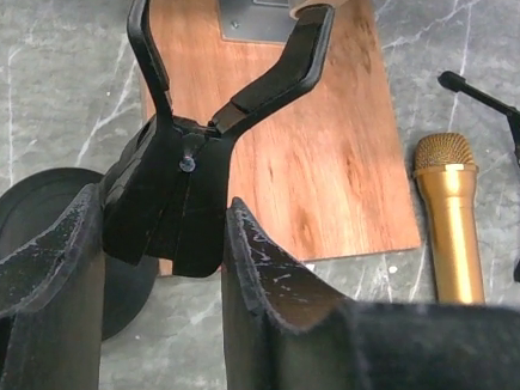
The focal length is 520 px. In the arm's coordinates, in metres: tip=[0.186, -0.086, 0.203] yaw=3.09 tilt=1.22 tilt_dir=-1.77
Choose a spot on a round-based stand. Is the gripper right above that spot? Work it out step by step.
Round-based stand: at (31, 206)
Where the gripper would land: (172, 203)
Offset right in the image ~ -0.024 m
Offset up in the image ~ 0.029 m
Image right, in the arm's axes = (cos(yaw), sin(yaw)) = (cos(3.09), sin(3.09)) = (-0.999, 0.052)
Image up, in the arm's axes = (-sin(yaw), cos(yaw)) = (-0.052, -0.999)
Move = offset right * image right + offset up * image up = -0.024 * (-0.999, 0.052) + 0.029 * (-0.052, -0.999) = (0.022, -0.030) m
New position = tip + move = (0.186, -0.086) + (0.022, -0.030) = (0.208, -0.116) m
Length of the move = sqrt(0.022**2 + (-0.030)**2) = 0.037 m
Lined up (within 0.02 m)? 0.037 >= 0.02, so no
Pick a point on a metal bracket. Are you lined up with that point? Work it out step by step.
Metal bracket: at (256, 20)
Where the gripper would land: (172, 203)
Offset right in the image ~ 0.131 m
Offset up in the image ~ 0.190 m
Image right, in the arm's axes = (cos(yaw), sin(yaw)) = (cos(3.09), sin(3.09)) = (-0.999, 0.052)
Image up, in the arm's axes = (-sin(yaw), cos(yaw)) = (-0.052, -0.999)
Move = offset right * image right + offset up * image up = 0.131 * (-0.999, 0.052) + 0.190 * (-0.052, -0.999) = (-0.141, -0.183) m
New position = tip + move = (0.186, -0.086) + (-0.141, -0.183) = (0.045, -0.269) m
Length of the move = sqrt((-0.141)**2 + (-0.183)**2) = 0.231 m
Lined up (within 0.02 m)? 0.231 >= 0.02, so no
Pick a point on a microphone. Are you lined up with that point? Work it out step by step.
Microphone: at (446, 169)
Where the gripper would land: (172, 203)
Offset right in the image ~ 0.284 m
Offset up in the image ~ 0.079 m
Image right, in the arm's axes = (cos(yaw), sin(yaw)) = (cos(3.09), sin(3.09)) = (-0.999, 0.052)
Image up, in the arm's axes = (-sin(yaw), cos(yaw)) = (-0.052, -0.999)
Move = offset right * image right + offset up * image up = 0.284 * (-0.999, 0.052) + 0.079 * (-0.052, -0.999) = (-0.288, -0.064) m
New position = tip + move = (0.186, -0.086) + (-0.288, -0.064) = (-0.102, -0.150) m
Length of the move = sqrt((-0.288)**2 + (-0.064)**2) = 0.295 m
Lined up (within 0.02 m)? 0.295 >= 0.02, so no
